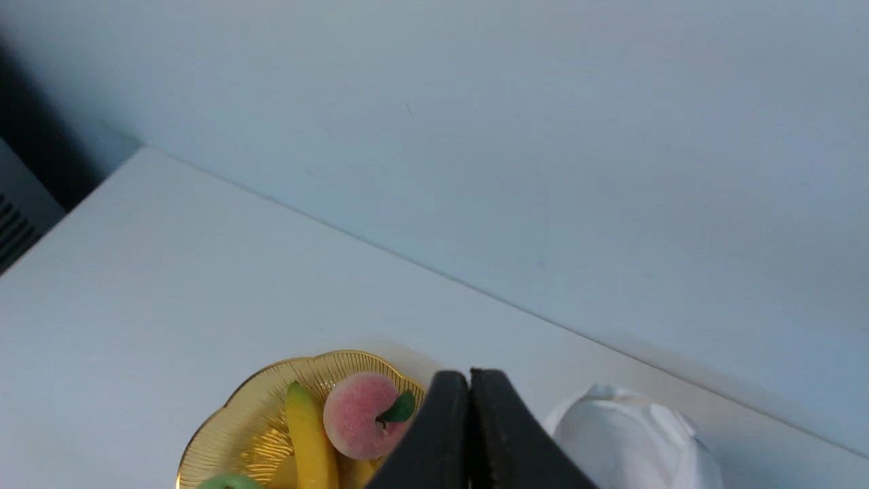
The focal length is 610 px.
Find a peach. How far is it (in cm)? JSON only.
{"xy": [358, 415], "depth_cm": 49.7}
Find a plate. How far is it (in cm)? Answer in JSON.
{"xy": [254, 421], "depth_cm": 52.4}
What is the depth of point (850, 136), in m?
0.313
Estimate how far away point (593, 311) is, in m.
0.564
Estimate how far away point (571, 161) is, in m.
0.421
